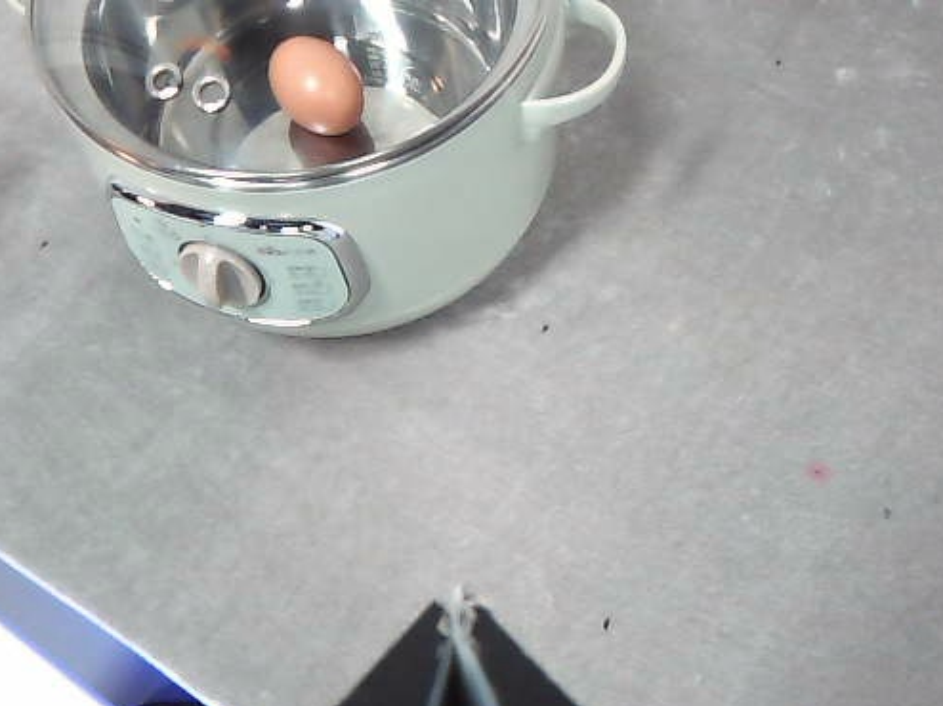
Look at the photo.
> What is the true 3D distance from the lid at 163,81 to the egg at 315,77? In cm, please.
~8.7 centimeters.
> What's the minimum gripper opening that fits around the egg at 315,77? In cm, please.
~4.4 centimeters.
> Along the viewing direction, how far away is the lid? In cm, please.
~44.8 centimeters.
